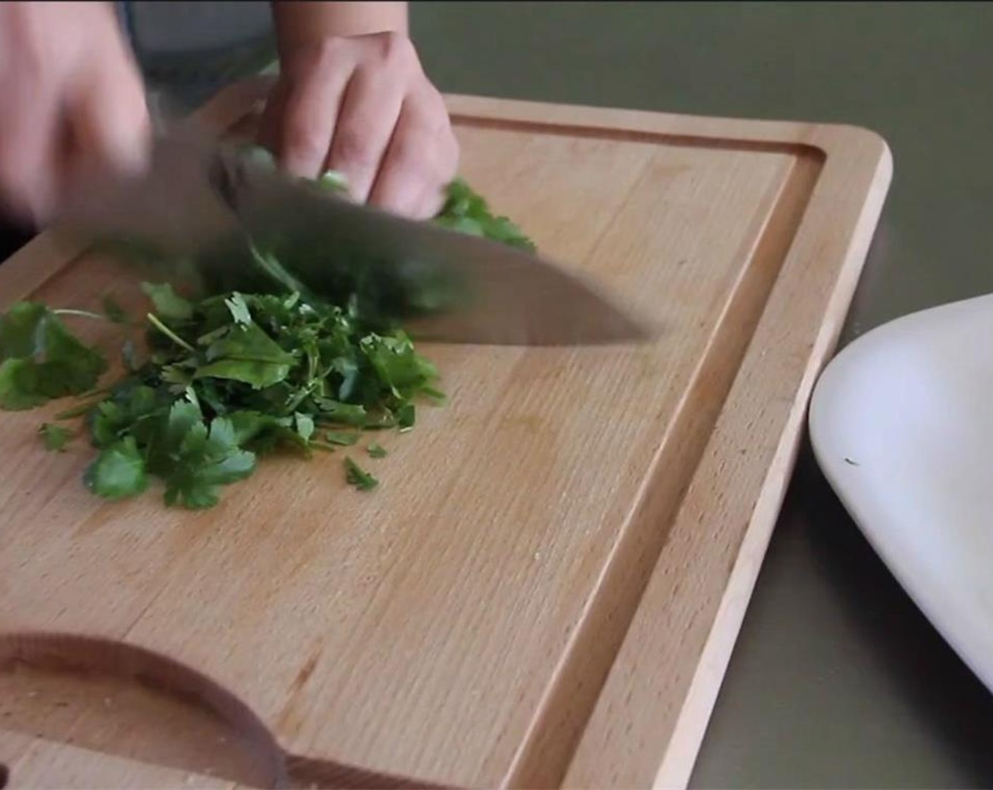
Input: Estimate how far from the lens the chef's knife at (343,252) is. Measure in m.
Output: 0.815 m
